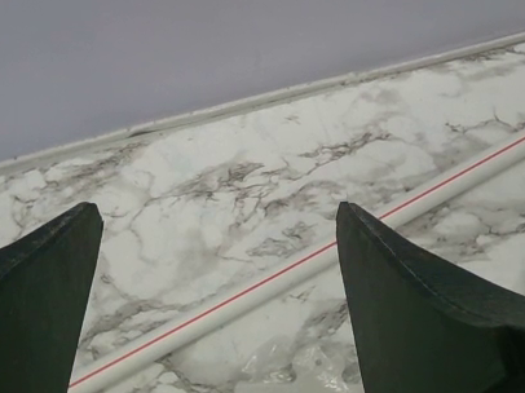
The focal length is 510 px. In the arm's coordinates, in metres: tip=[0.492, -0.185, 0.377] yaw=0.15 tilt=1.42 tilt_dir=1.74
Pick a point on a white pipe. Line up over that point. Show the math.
White pipe: at (217, 312)
Where the gripper would land: (278, 377)
Gap right in the picture ≈ -0.054 m
Gap up in the picture ≈ 0.058 m
Picture right, in the arm's axes = (cos(yaw), sin(yaw)) = (cos(0.15), sin(0.15)) = (0.989, 0.149)
Picture up, in the arm's axes = (-sin(yaw), cos(yaw)) = (-0.149, 0.989)
Move = gap right * picture right + gap up * picture up = -0.054 * (0.989, 0.149) + 0.058 * (-0.149, 0.989) = (-0.062, 0.049) m
Target = tip + move = (0.492, -0.185) + (-0.062, 0.049) = (0.430, -0.136) m
Distance to move = sqrt((-0.062)^2 + 0.049^2) = 0.079 m
Lined up before the move (within 0.02 m)? 0.079 >= 0.02, so no
